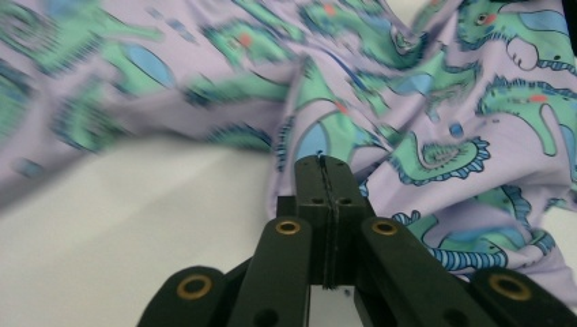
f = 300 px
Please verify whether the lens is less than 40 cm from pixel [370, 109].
yep
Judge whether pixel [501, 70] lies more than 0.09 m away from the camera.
yep
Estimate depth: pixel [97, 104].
14.1 cm
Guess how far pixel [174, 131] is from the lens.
16.1 cm
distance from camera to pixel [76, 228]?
12.5 cm
